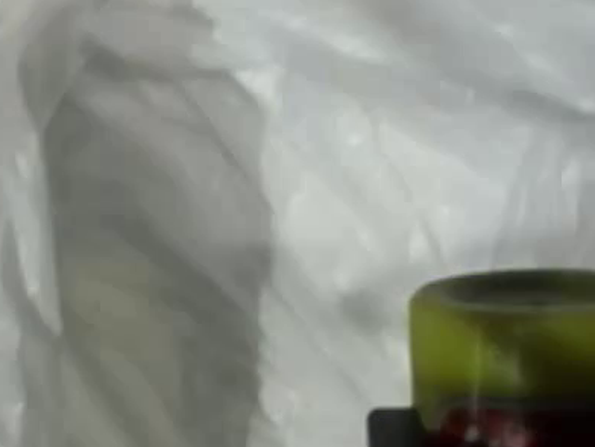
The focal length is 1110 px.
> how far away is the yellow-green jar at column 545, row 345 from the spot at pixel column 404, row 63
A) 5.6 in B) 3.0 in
A)
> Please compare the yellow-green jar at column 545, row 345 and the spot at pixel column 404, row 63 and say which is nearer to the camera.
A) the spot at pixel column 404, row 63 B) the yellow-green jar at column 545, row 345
B)
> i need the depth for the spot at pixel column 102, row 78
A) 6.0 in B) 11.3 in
B)
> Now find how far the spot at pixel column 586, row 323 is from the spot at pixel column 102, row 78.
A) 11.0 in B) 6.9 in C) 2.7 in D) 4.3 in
B)
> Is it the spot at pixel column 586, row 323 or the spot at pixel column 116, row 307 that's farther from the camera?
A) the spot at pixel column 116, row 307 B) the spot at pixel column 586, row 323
A)
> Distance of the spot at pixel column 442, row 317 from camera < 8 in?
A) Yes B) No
A)
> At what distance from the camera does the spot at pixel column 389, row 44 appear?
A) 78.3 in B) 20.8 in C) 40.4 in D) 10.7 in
D)
